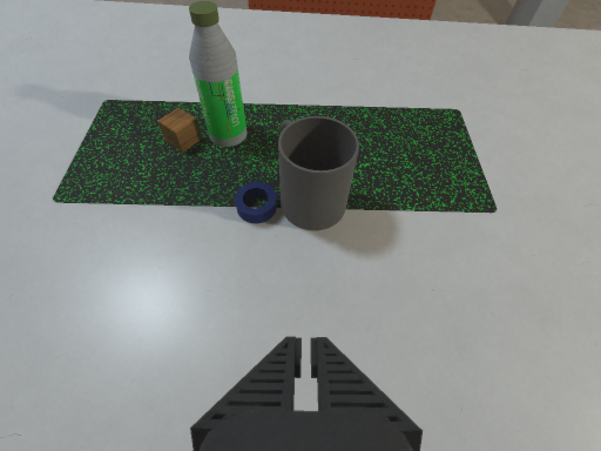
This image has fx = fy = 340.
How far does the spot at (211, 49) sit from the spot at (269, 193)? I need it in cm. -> 17.5
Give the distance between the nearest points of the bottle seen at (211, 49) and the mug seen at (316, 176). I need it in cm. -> 7.6
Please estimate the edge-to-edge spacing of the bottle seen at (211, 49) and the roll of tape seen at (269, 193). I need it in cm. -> 9.2
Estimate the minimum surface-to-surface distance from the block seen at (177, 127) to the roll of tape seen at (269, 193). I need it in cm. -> 12.0
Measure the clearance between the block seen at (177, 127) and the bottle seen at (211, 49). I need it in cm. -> 1.0
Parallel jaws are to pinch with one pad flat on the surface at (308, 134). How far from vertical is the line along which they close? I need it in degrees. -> 90
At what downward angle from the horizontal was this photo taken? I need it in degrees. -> 56
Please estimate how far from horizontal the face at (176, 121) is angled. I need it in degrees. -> 0
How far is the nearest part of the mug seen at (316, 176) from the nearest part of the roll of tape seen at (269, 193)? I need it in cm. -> 0.5
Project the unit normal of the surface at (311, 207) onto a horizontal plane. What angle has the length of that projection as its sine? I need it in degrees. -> 90
